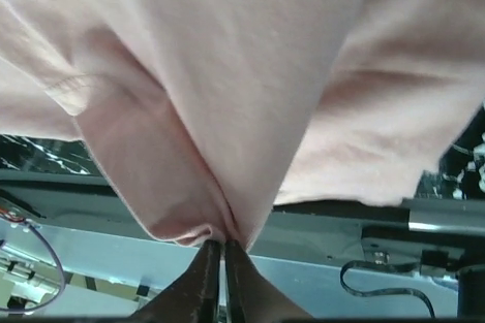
By how much should the gripper move forward to bring its tips level with the pink cloth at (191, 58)?
(A) 0.7 inches
(B) 0.4 inches
(C) 2.1 inches
(D) 1.2 inches
Answer:
C
lateral offset of the pink cloth from the gripper fingers?
Answer:
Left 0.4 inches
